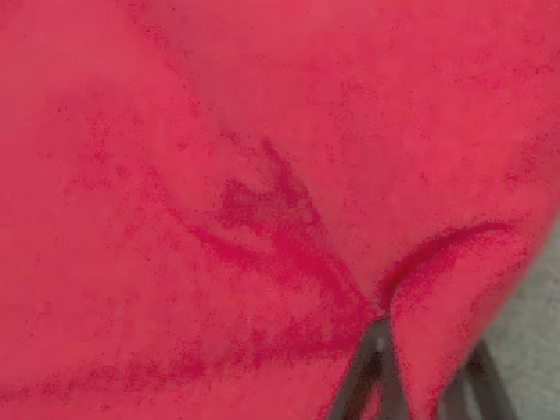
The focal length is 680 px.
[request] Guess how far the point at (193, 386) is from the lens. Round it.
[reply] about 11 centimetres
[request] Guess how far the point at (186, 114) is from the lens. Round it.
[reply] about 12 centimetres
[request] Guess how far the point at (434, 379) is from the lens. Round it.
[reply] about 8 centimetres
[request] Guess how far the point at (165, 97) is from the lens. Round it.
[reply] about 12 centimetres
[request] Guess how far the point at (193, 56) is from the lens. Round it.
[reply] about 11 centimetres
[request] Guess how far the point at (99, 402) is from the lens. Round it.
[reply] about 11 centimetres
